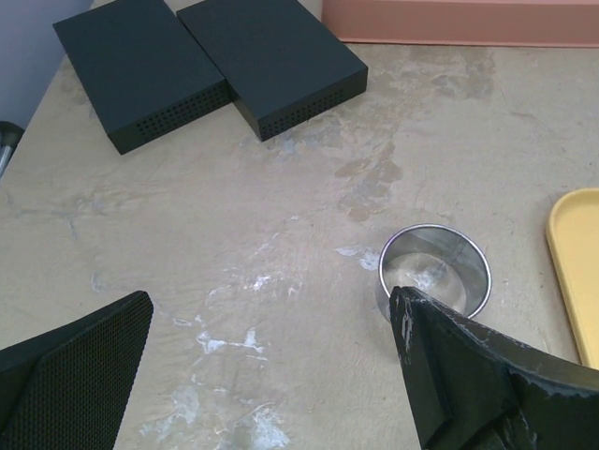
Distance of the spot at pixel (427, 153) from the lens? [inches]
=> 11.9 in
Is the spot at pixel (433, 226) in front of the spot at pixel (374, 179), as seen from the camera?
=> yes
How far is the spot at pixel (365, 154) beyond the spot at pixel (359, 413) as seen from the camera? [inches]
=> 3.4 in
the depth at the spot at pixel (519, 54)? [inches]
=> 13.7 in
What's the range from the camera to the spot at pixel (222, 250)? [inches]
=> 10.7 in
